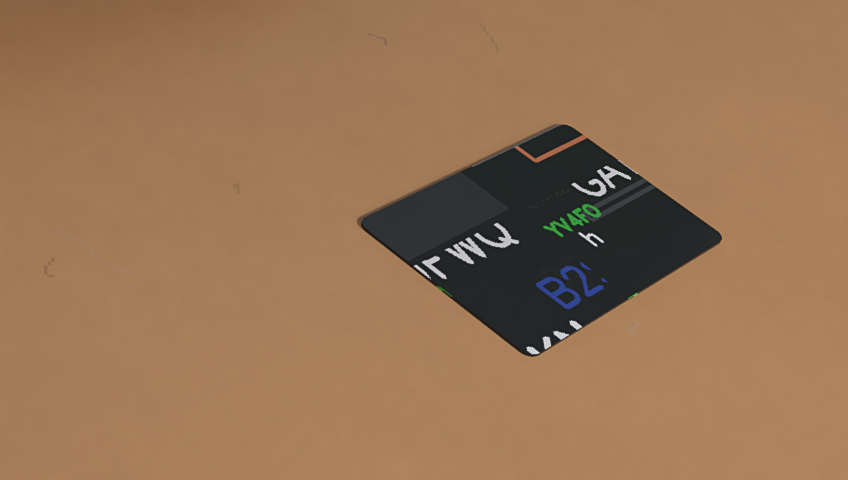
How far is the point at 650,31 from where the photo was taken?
581 millimetres

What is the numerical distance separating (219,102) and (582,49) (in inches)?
4.80

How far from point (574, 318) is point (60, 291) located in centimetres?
11.9

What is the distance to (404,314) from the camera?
1.453 feet

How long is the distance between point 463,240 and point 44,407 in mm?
122

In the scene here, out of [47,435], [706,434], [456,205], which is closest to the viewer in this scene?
[47,435]

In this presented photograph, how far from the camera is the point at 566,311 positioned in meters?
0.460

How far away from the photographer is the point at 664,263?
0.488 meters

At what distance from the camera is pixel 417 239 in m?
0.465

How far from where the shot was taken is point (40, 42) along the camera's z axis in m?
0.483

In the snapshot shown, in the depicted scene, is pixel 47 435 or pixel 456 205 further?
pixel 456 205

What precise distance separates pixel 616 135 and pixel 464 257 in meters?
0.083

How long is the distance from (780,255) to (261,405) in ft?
0.536

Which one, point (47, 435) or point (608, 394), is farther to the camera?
point (608, 394)

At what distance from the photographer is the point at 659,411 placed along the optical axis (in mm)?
443

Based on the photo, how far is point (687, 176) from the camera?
52.4cm

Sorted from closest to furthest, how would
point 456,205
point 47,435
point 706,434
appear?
point 47,435, point 706,434, point 456,205

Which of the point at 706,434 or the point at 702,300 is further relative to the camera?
the point at 702,300

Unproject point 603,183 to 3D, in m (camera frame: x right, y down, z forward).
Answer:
(0.046, -0.014, 0.508)

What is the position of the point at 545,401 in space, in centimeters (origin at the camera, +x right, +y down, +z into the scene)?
(2.6, 3.5, 43.4)

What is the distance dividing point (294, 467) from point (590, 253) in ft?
0.384

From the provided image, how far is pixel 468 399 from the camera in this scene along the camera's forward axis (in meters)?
0.427

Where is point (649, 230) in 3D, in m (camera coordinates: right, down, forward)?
(0.056, -0.002, 0.497)
